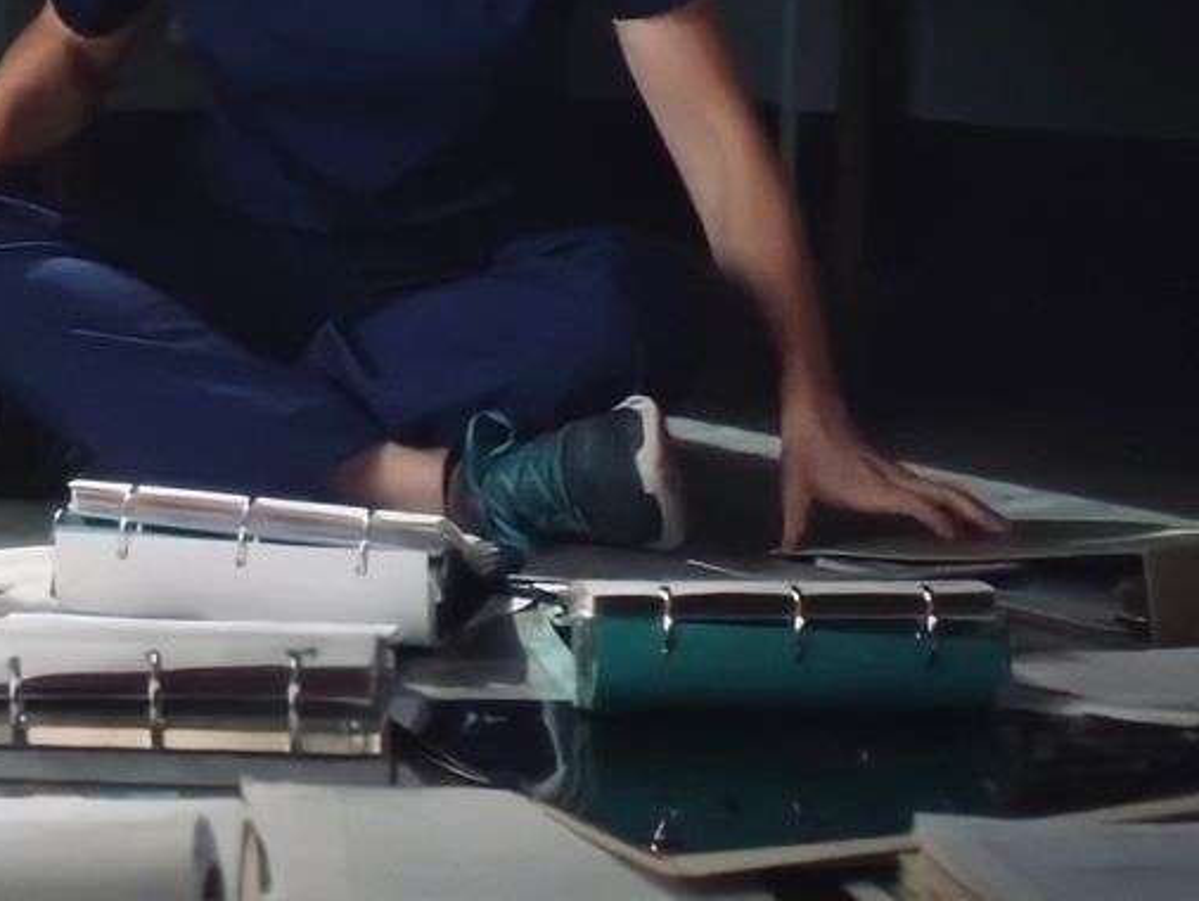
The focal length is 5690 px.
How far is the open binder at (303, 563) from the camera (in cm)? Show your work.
Edge pixels: (51, 543), (490, 585)
True span ≈ 24.4 cm
Apparent span = sqrt((490 - 51)^2 + (585 - 543)^2) = 441 px
Depth = focal length * true span / apparent span = 5690 * 24.4 / 441 = 314.8 cm
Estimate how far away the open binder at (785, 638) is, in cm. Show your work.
Edge pixels: (567, 647), (1008, 647)
True span ≈ 23.2 cm
Apparent span = 1008 - 567 = 441 px
Depth = focal length * true span / apparent span = 5690 * 23.2 / 441 = 299.3 cm
